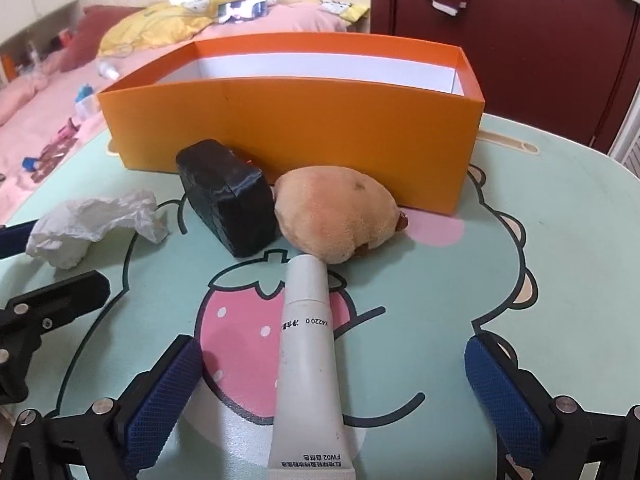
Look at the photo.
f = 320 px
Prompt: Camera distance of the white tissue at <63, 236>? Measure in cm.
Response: 12.3 centimetres.

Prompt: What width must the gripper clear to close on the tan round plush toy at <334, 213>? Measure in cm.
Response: 4.9 centimetres.

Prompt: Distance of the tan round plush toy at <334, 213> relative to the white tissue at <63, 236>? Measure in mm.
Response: 143 millimetres.

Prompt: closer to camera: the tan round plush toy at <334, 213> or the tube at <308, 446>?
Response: The tube.

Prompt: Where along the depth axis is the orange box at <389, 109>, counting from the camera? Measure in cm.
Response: 12.7 centimetres.

